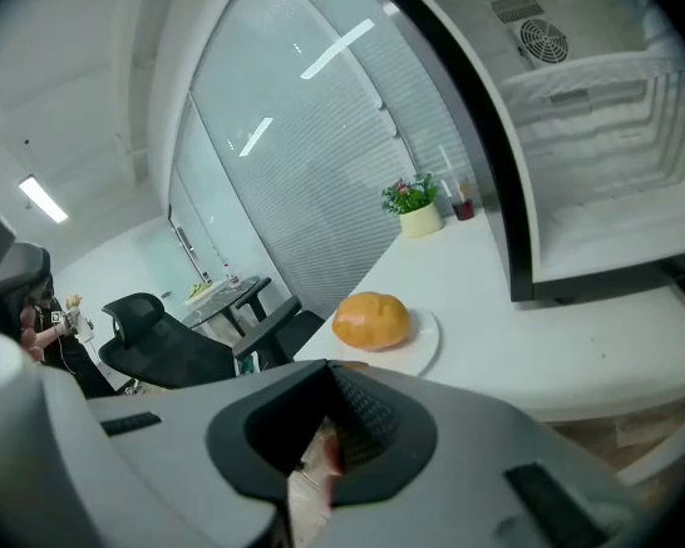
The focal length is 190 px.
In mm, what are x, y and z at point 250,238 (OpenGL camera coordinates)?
(-711, 271, -1341)

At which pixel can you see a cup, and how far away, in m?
(464, 206), 0.465 m

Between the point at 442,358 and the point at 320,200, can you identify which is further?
the point at 320,200

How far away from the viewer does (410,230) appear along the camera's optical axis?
53.7 cm

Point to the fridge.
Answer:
(589, 127)

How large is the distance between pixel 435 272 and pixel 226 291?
175.5cm

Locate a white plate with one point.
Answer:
[428, 341]

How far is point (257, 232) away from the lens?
1239 millimetres

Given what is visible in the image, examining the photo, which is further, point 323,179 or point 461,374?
point 323,179

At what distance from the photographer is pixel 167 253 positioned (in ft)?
9.356

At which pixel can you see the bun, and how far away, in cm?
(371, 320), 19.6 cm

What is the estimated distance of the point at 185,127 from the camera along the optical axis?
3.515 ft

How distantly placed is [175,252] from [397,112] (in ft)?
14.196

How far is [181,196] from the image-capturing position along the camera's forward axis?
72.33 inches

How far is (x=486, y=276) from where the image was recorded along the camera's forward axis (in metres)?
0.249

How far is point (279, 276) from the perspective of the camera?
54.05 inches

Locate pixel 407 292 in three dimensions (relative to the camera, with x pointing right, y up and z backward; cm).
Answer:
(11.0, -3.2, -31.5)

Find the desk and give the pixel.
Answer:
[526,351]

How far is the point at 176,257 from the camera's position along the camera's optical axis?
2.980 m

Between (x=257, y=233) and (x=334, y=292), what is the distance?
69.3 centimetres

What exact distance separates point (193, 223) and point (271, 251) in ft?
5.479

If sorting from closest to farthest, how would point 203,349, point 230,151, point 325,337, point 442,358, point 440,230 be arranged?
point 442,358, point 325,337, point 440,230, point 203,349, point 230,151

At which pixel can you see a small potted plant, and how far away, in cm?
(417, 208), 51.4 cm
